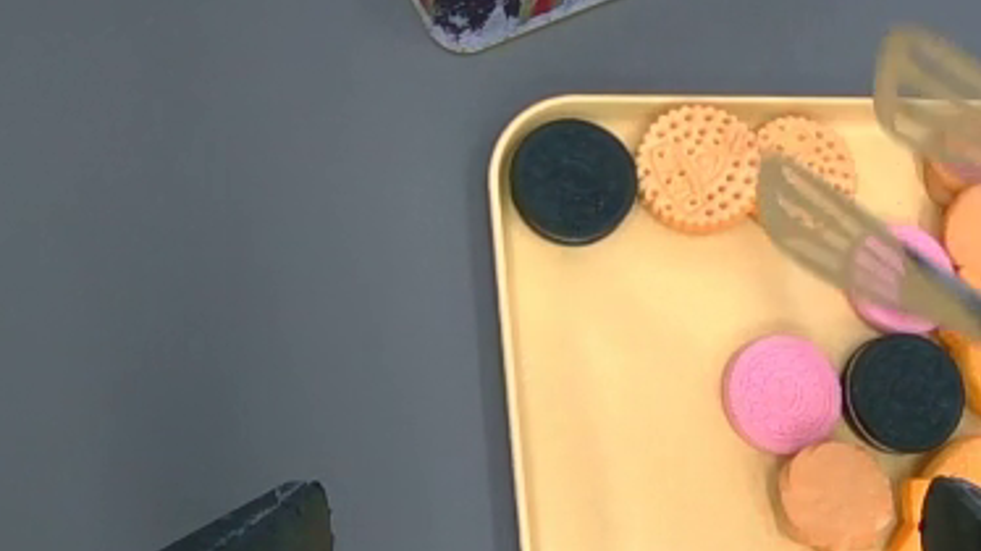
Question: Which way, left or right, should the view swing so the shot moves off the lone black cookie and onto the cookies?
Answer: right

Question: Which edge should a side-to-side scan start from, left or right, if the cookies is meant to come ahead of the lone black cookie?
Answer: right

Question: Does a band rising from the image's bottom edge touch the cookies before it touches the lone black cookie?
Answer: yes

